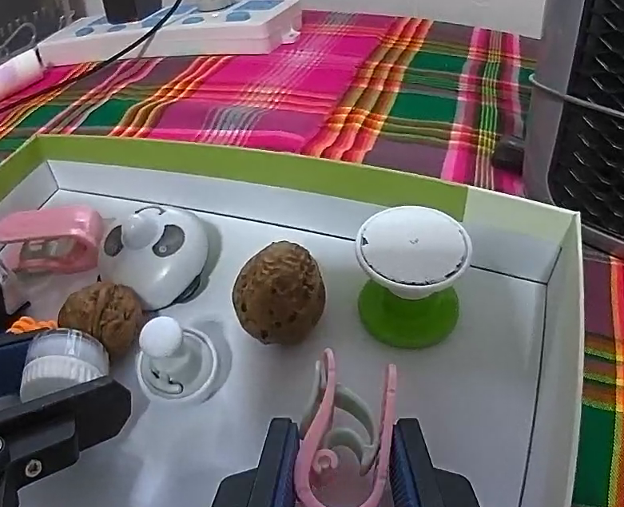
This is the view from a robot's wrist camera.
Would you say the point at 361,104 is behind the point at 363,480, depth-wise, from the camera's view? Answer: yep
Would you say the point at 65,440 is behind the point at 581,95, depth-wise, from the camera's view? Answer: nope
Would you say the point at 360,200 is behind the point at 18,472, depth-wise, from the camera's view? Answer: yep
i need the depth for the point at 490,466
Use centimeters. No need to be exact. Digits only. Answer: 12
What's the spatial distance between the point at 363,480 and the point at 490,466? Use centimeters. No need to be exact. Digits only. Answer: 4
